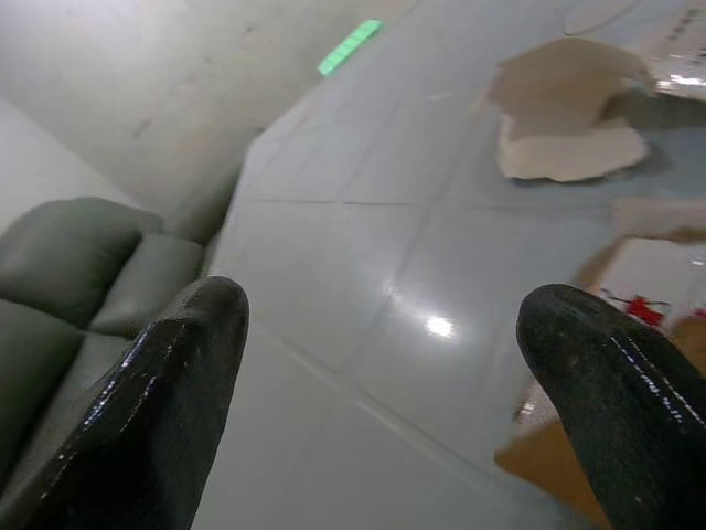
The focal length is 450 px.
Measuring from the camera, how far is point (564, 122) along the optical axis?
0.669 feet

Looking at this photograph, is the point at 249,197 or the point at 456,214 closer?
the point at 456,214

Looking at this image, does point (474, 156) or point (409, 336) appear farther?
point (474, 156)

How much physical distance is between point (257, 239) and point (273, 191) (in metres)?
0.083

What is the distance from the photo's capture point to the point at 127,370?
2.55 inches

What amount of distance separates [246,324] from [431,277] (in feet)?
0.406

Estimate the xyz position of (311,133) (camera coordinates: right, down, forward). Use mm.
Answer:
(-50, -157, 530)

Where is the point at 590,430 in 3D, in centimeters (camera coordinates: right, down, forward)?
(4.1, 2.8, 7.6)

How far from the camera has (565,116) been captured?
0.202 m

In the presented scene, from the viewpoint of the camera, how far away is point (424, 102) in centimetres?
35.8

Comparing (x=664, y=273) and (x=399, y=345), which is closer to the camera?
(x=664, y=273)

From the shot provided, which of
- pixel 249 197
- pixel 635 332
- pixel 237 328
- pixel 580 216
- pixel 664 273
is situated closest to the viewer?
pixel 635 332

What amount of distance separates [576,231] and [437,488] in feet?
0.346

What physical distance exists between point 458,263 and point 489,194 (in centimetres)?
4.2

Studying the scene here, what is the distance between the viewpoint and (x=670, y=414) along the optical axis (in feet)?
0.201

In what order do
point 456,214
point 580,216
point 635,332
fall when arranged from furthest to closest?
point 456,214 > point 580,216 > point 635,332

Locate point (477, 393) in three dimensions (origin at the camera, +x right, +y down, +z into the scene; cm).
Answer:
(4.3, 4.4, 15.4)

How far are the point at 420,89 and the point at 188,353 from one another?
361 millimetres

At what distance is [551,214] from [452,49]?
26.6 cm

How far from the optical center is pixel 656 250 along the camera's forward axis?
14.1cm

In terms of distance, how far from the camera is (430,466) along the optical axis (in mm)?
149

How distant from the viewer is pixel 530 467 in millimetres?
125

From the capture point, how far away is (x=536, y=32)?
0.970ft
